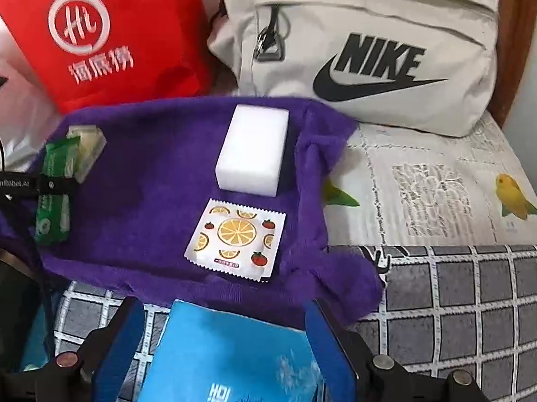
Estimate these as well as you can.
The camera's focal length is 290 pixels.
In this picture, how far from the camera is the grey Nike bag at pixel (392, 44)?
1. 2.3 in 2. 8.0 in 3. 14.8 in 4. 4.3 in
2
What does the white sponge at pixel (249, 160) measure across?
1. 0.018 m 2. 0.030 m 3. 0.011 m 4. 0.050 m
4
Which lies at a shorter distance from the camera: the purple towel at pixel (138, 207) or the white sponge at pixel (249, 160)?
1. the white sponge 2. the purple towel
1
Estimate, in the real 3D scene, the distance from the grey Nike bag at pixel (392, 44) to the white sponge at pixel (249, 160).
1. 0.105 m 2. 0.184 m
2
